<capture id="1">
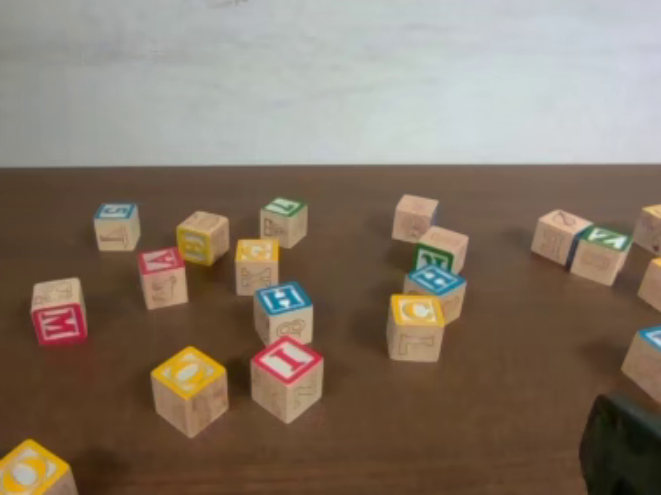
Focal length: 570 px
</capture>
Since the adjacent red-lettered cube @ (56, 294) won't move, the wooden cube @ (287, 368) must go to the left in the image to meet it.
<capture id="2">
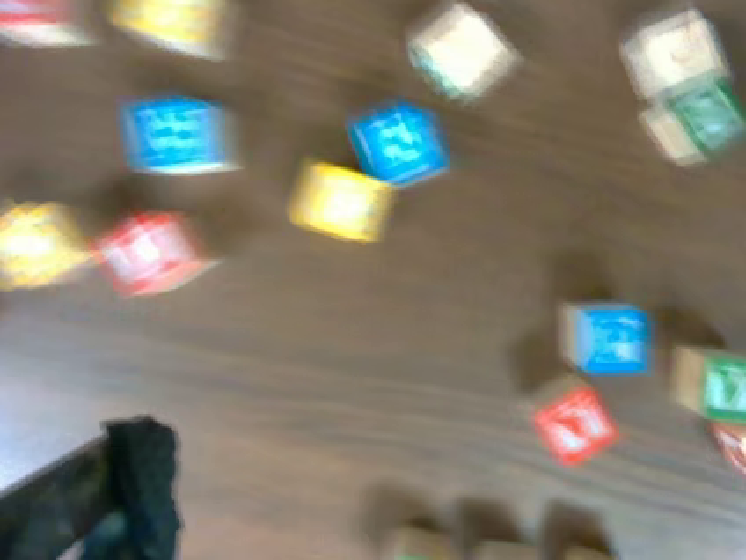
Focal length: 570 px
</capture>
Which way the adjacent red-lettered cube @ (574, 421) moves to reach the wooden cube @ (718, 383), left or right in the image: right.
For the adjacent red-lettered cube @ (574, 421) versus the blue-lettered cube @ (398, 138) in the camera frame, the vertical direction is down.
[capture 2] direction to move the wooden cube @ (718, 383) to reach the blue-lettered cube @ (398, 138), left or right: left
